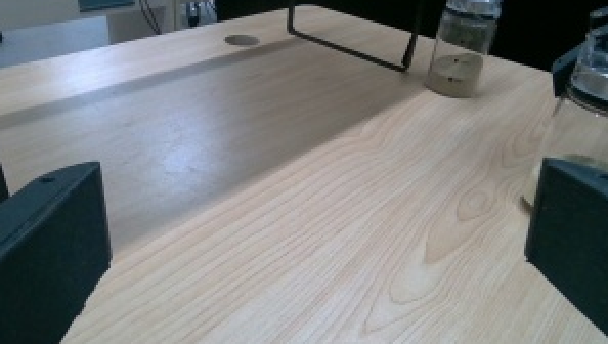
Which has the larger distance to the camera, point <533, 154> or point <1, 132>? Tell me briefly. -> Point <533, 154>, by depth.
Between point <308, 17> and point <60, 254>, what's closest to the camera? Tell me briefly. -> point <60, 254>
Depth-wise, point <604, 119> or point <31, 37>: which comes first? Answer in a sentence. -> It's point <604, 119>.
Say the depth of point <152, 218>. Answer in a sentence. -> The depth is 0.329 m.
What is the direct line distance between point <533, 154> and point <604, 119>? Tell me briefly. -> Estimated: 0.143 m.
How far off is point <308, 17> from point <1, 132>? Answer in a sentence. -> The distance is about 0.594 m.
